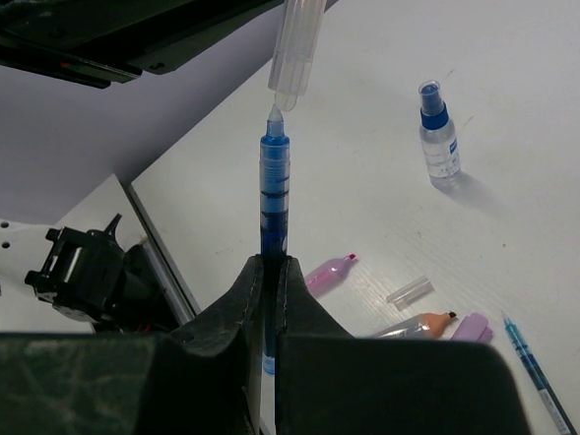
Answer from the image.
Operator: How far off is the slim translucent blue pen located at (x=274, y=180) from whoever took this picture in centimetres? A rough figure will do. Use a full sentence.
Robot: The slim translucent blue pen located at (x=274, y=180) appears at a camera distance of 13 cm.
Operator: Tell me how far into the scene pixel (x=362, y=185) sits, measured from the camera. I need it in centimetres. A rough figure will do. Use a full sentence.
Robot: Looking through the camera, pixel (x=362, y=185) is about 46 cm away.
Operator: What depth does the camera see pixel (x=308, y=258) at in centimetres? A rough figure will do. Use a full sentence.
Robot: Pixel (x=308, y=258) sits 44 cm from the camera.
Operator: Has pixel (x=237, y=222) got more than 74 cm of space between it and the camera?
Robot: No.
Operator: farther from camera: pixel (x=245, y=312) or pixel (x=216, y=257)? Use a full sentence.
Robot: From the camera's viewpoint, the farther of pixel (x=245, y=312) and pixel (x=216, y=257) is pixel (x=216, y=257).
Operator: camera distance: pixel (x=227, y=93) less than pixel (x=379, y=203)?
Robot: No.
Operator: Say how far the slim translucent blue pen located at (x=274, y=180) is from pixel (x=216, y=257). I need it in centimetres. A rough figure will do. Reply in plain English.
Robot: Straight-line distance, the slim translucent blue pen located at (x=274, y=180) to pixel (x=216, y=257): 39 cm.
